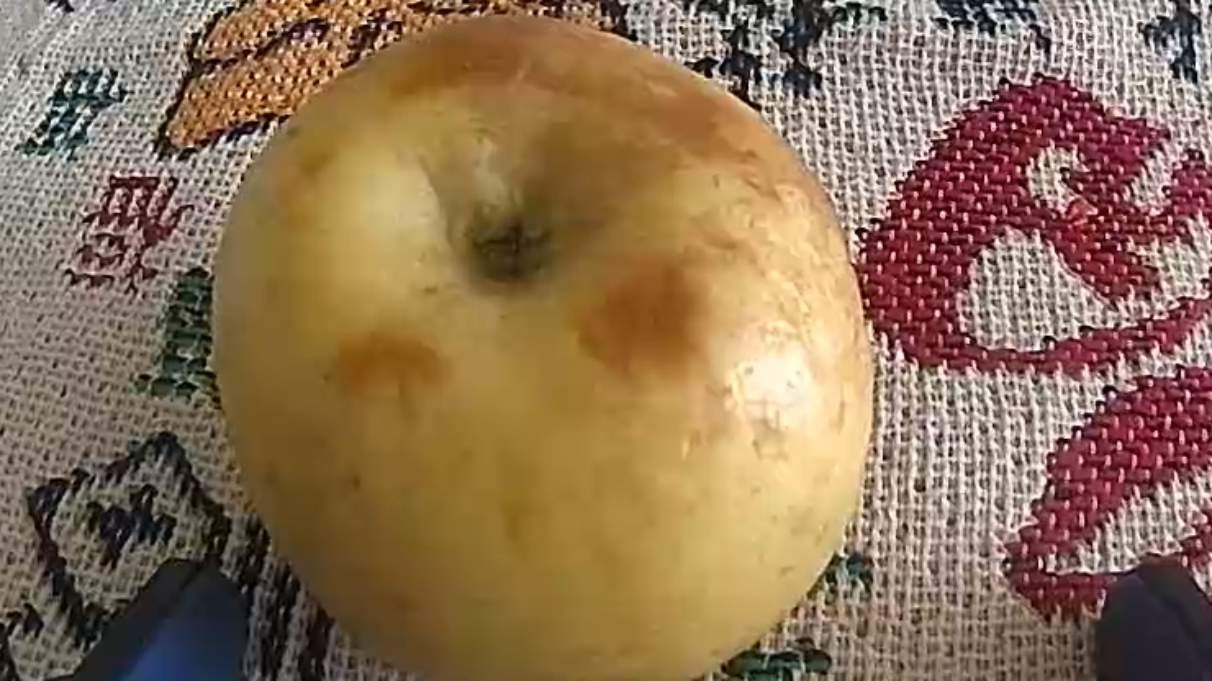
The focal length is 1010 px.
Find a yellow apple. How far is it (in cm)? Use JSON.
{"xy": [542, 359], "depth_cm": 7.5}
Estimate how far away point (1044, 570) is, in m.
0.112
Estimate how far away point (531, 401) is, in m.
0.073
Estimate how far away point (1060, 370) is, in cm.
12.8
